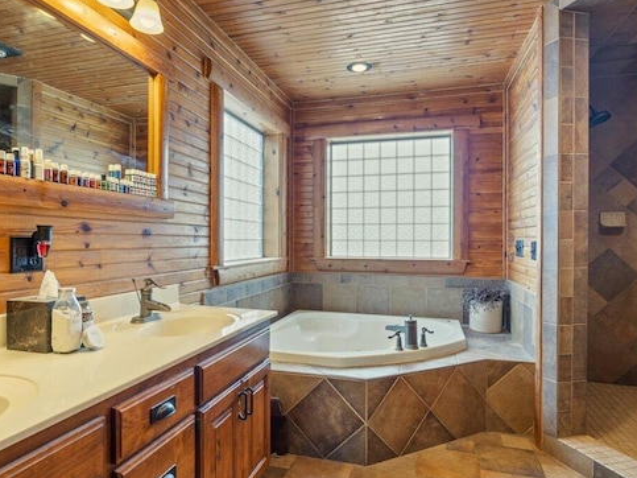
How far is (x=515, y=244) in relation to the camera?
3465 millimetres

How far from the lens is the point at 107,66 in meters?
1.83

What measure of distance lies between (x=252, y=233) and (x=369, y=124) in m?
1.46

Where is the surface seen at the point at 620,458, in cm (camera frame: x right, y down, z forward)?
(148, 109, 225)

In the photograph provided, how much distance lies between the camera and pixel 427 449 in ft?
8.45

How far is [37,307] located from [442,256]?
3346 mm

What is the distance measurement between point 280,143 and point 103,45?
223 centimetres

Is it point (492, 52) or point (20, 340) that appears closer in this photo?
point (20, 340)

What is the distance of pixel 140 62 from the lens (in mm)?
1995

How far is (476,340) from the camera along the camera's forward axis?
130 inches

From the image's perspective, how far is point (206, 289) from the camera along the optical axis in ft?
8.58

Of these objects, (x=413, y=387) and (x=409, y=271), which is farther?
(x=409, y=271)

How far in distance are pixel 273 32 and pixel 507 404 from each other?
9.06ft

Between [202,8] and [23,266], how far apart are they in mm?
1805

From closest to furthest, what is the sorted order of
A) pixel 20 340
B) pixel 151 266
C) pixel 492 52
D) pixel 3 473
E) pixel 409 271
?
pixel 3 473 → pixel 20 340 → pixel 151 266 → pixel 492 52 → pixel 409 271

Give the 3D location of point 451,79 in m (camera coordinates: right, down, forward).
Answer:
(1.07, -1.29, 3.74)

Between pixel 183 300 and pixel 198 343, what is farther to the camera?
pixel 183 300

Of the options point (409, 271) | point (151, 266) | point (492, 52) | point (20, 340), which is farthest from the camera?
point (409, 271)

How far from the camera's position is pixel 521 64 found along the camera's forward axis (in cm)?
324

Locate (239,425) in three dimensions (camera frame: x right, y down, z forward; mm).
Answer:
(-326, 767, 1772)

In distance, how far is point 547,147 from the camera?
258 centimetres

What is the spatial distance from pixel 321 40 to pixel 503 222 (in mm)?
2089

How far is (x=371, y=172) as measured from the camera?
420cm
